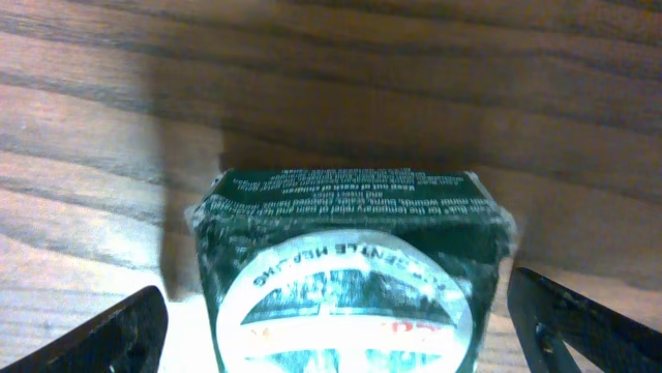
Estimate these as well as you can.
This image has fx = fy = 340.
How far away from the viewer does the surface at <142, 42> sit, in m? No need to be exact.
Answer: It's 0.07 m away.
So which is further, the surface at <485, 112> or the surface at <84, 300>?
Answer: I think the surface at <84, 300>.
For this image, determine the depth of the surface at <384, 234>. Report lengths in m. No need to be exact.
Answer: The camera is 0.06 m from the surface at <384, 234>.
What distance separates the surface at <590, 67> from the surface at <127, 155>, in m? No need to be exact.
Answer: About 0.11 m, straight-line.
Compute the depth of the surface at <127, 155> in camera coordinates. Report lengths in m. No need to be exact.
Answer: I'd say 0.08 m.
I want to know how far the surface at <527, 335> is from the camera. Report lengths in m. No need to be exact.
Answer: It's 0.09 m away.
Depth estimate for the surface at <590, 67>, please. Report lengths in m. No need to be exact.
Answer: 0.07 m, roughly.
